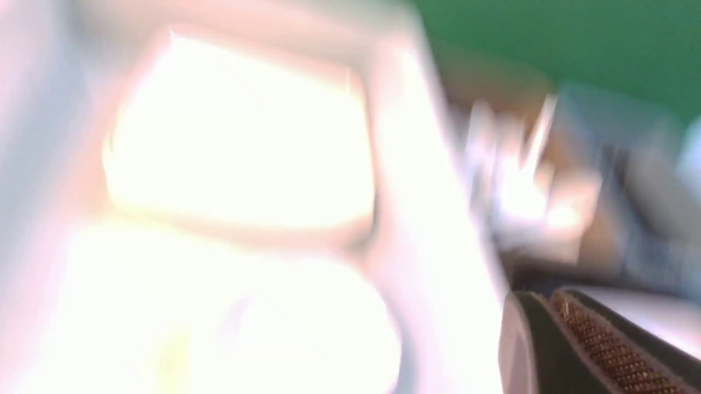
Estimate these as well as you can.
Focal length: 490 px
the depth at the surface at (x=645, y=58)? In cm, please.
65.2 cm.
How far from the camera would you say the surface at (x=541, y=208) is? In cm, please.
55.3 cm.
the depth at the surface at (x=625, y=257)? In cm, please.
58.4 cm.
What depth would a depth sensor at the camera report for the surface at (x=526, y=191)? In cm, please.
53.9 cm.
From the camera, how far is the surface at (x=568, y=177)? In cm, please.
59.7 cm.
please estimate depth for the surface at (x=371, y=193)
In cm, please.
44.7 cm.
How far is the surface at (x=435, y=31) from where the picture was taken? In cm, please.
59.9 cm.
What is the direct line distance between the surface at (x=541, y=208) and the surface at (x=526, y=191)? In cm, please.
3.2 cm.
